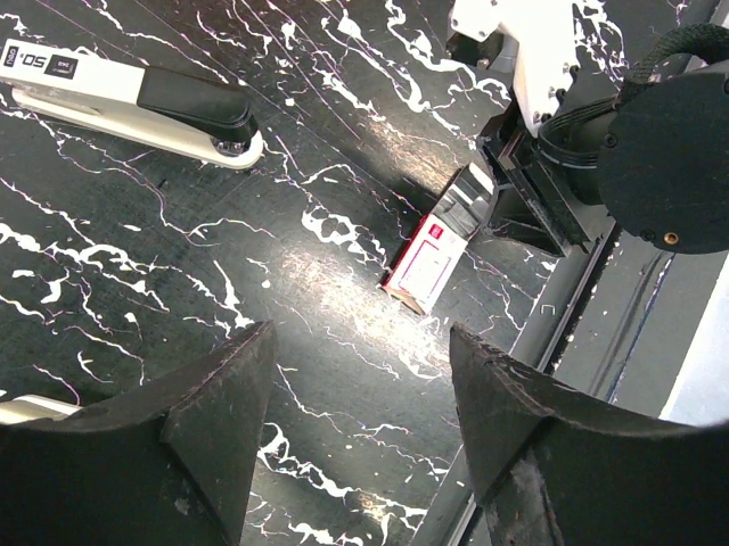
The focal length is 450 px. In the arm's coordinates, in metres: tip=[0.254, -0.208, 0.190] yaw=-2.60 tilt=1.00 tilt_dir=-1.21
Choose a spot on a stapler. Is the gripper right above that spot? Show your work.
Stapler: pixel (198, 118)
Going straight down, the gripper lands at: (296, 330)
Gap right in the image ≈ -0.068 m
Gap up in the image ≈ 0.122 m
Image right, in the arm's axes = (cos(yaw), sin(yaw)) = (cos(-2.60), sin(-2.60)) = (-0.857, -0.516)
Image up, in the arm's axes = (-sin(yaw), cos(yaw)) = (0.516, -0.857)
Move = gap right × image right + gap up × image up = -0.068 × (-0.857, -0.516) + 0.122 × (0.516, -0.857) = (0.121, -0.069) m
New position = tip + move = (0.254, -0.208) + (0.121, -0.069) = (0.375, -0.277) m
Distance to move = √(0.121² + (-0.069)²) = 0.139 m
Lined up (within 0.02 m)? 0.139 ≥ 0.02, so no
